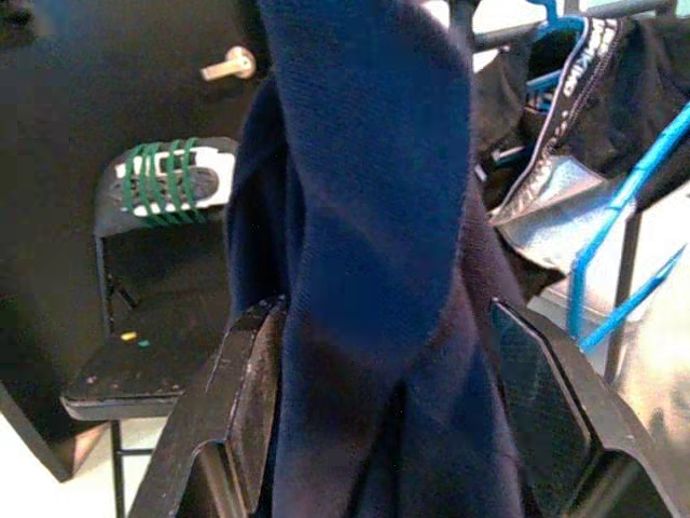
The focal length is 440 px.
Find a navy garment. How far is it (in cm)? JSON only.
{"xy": [358, 218], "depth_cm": 8.6}
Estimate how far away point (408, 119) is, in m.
0.080
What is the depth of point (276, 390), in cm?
9.5
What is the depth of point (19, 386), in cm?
91.4
